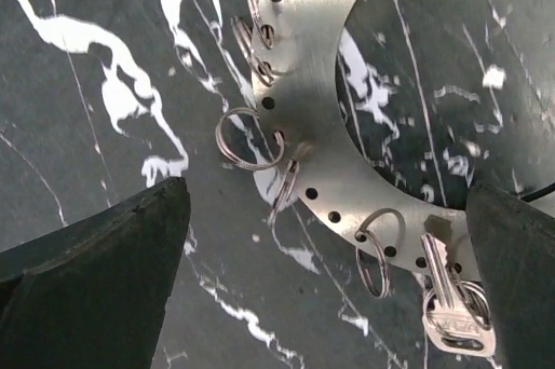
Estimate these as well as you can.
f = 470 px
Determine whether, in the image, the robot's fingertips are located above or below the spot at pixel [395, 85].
below

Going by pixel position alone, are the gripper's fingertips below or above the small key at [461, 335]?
above

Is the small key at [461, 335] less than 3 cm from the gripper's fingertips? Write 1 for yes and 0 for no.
0

